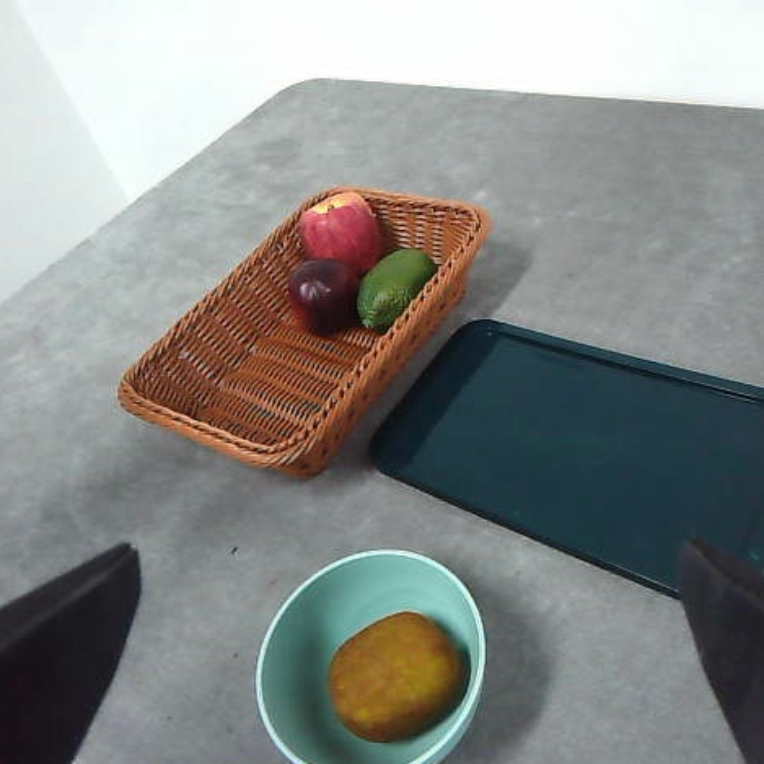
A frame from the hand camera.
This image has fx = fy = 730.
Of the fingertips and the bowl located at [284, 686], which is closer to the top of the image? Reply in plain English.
The fingertips are closer to the top edge than the bowl located at [284, 686].
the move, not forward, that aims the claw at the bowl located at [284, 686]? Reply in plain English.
Slide 0.067 m to the left and 0.220 m down.
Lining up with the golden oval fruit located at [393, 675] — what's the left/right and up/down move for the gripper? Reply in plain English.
The move is 0.008 m to the left and 0.200 m down.
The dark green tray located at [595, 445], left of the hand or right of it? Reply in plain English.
Going by the photo, right.
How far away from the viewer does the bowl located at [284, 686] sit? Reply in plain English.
The camera is 0.396 m from the bowl located at [284, 686].
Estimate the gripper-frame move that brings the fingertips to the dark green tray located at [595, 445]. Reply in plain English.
Using the gripper's own axes, the move from the fingertips to the dark green tray located at [595, 445] is 0.125 m to the right, 0.142 m down and 0.342 m forward.
